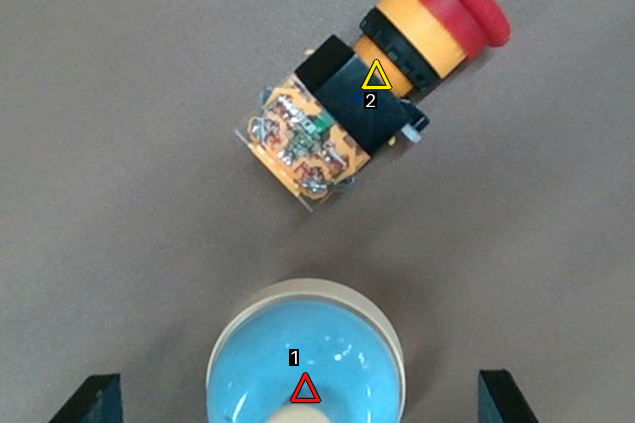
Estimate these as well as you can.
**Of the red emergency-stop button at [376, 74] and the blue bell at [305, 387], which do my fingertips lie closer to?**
The blue bell

